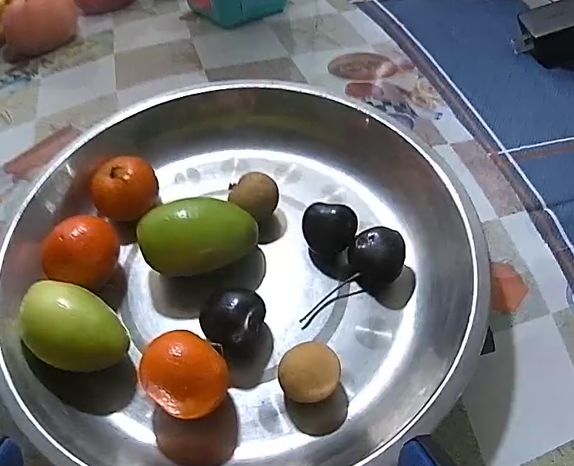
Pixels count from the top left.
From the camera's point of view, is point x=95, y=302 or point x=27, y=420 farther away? Point x=95, y=302.
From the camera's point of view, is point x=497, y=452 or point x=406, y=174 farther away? Point x=406, y=174.
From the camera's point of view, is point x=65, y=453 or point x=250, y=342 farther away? Point x=250, y=342.
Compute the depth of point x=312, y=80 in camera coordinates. ~325 mm.
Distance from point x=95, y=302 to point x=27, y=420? ~59 mm.
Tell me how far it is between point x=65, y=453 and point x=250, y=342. ~95 mm.
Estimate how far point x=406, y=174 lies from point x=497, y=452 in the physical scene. ~142 mm.
